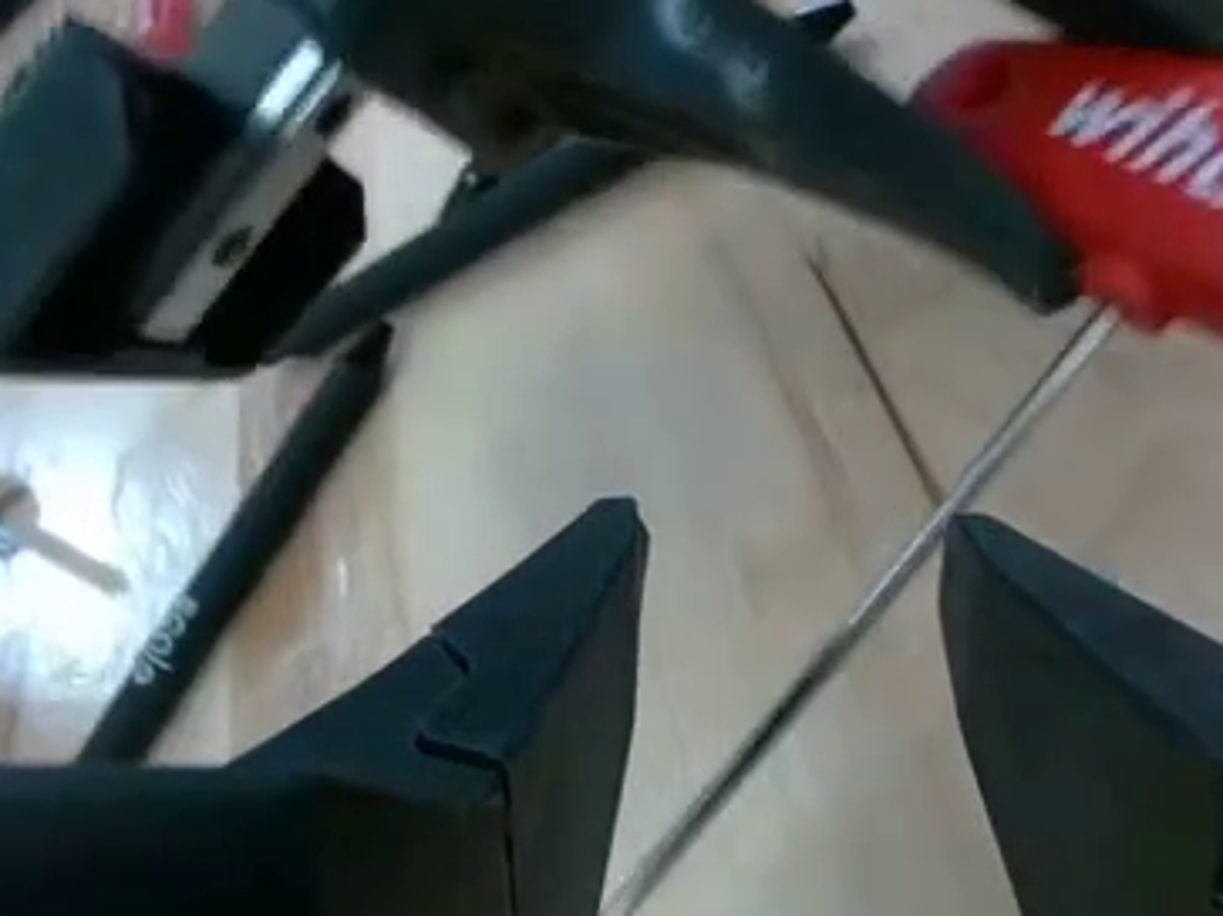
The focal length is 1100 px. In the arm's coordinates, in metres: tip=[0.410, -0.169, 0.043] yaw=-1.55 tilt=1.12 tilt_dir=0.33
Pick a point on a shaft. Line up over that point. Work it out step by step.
Shaft: at (887, 597)
Where the gripper would land: (935, 678)
Gap right in the image ≈ -0.005 m
Gap up in the image ≈ 0.012 m
Image right, in the arm's axes = (cos(yaw), sin(yaw)) = (cos(-1.55), sin(-1.55)) = (0.021, -1.000)
Image up, in the arm's axes = (-sin(yaw), cos(yaw)) = (1.000, 0.021)
Move = gap right × image right + gap up × image up = -0.005 × (0.021, -1.000) + 0.012 × (1.000, 0.021) = (0.012, 0.005) m
Target = tip + move = (0.410, -0.169) + (0.012, 0.005) = (0.422, -0.164) m
Distance to move = √(0.012² + 0.005²) = 0.013 m
Lined up before moving (within 0.02 m)? 0.013 < 0.02, so yes
